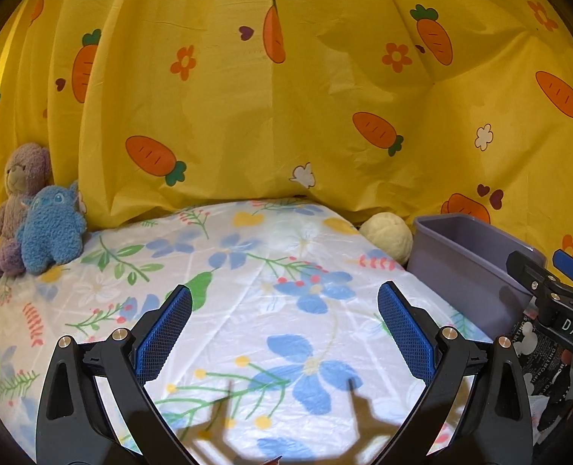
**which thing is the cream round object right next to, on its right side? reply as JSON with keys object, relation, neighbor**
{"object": "cream round object", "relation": "next to", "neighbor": "grey bin"}

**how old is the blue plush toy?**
Can't tell its age from a photo.

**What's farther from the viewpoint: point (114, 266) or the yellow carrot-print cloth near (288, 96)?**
The yellow carrot-print cloth near (288, 96) is further away.

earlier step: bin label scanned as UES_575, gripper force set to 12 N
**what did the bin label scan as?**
The bin label scanned as UES_575.

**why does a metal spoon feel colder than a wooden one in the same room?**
Metal conducts heat away from your hand faster than wood does.

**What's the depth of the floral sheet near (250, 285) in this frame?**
Somewhere near 30.2 centimeters.

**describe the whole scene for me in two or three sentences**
A white cloth with blue, yellow and green floral print covers a flat surface, with a yellow carrot-print cloth hanging behind it. Two plush toys sit at the left, and a cream round object and a grey bin are at the right. Black gripper fingers with blue pads reach in from the bottom of the view.

